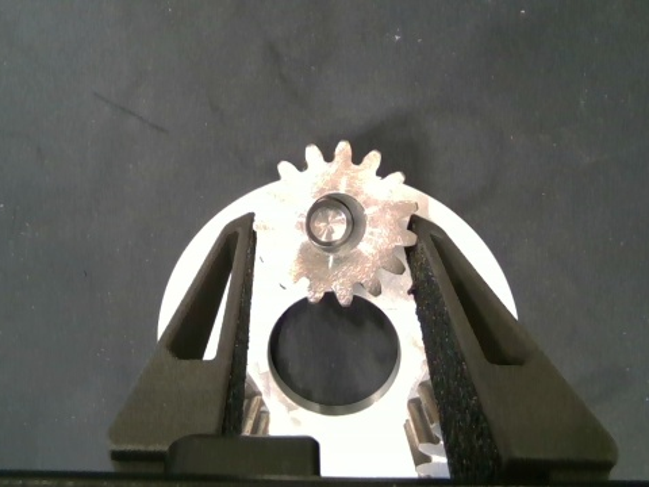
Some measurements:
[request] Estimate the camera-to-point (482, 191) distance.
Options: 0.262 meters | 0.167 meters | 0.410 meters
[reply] 0.167 meters
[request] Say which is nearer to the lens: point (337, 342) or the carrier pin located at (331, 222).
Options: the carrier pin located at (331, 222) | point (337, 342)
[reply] the carrier pin located at (331, 222)
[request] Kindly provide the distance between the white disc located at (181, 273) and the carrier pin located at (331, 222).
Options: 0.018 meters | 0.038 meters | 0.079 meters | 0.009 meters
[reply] 0.079 meters
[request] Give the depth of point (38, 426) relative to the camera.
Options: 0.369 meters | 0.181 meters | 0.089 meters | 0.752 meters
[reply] 0.181 meters
